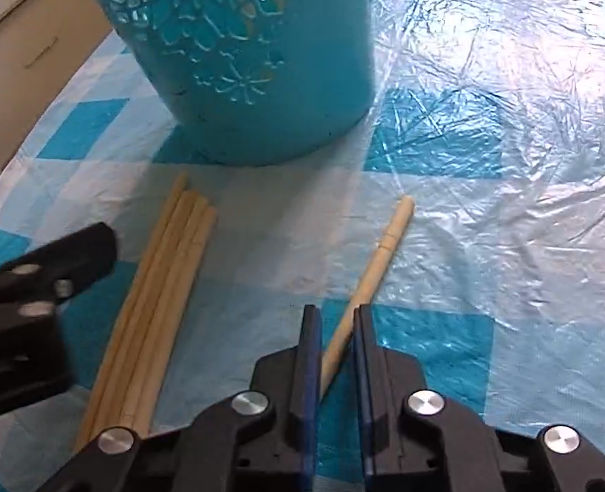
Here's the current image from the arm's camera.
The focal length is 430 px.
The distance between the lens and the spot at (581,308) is 112 millimetres.
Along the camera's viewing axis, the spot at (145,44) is 138 millimetres out.
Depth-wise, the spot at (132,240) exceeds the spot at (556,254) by 55 millimetres.
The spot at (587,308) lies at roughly 111 millimetres from the camera.
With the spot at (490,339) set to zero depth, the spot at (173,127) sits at 104 millimetres.
